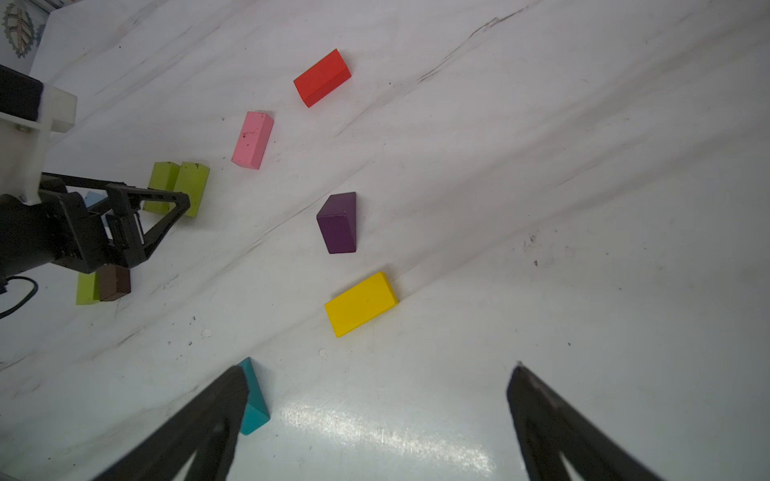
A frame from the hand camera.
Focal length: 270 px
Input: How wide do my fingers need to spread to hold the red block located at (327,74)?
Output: ~3.3cm.
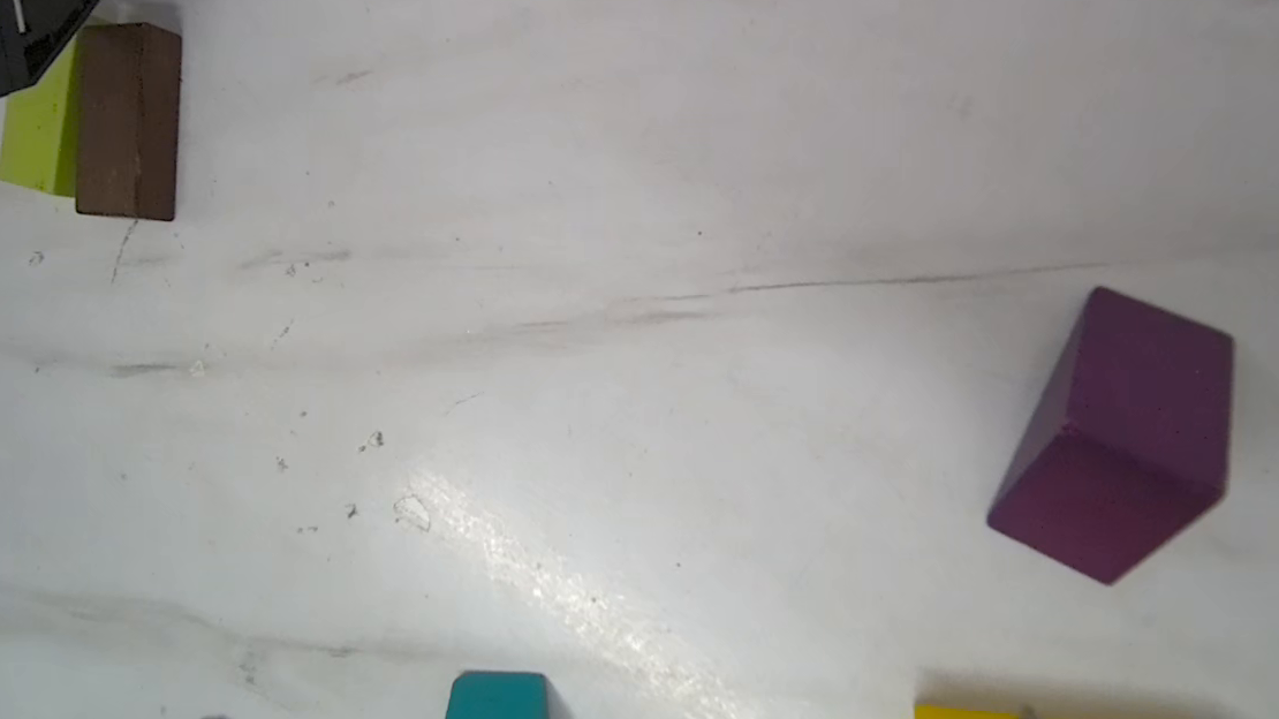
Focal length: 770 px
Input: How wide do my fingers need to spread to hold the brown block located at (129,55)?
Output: ~3.2cm.
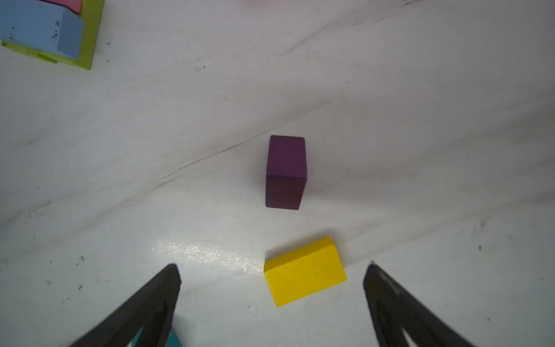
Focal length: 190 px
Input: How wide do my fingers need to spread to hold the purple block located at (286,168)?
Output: ~2.9cm.
